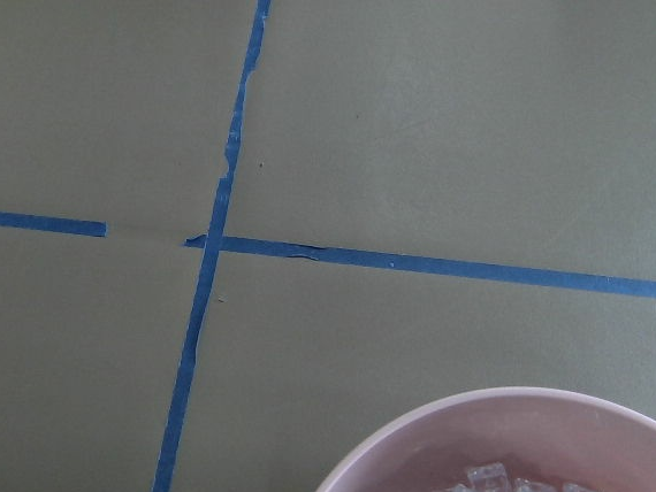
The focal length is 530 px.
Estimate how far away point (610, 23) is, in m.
0.37
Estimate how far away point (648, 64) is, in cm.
35.9
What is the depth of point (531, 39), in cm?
37.1
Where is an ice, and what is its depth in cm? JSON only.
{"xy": [489, 479], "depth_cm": 26.2}
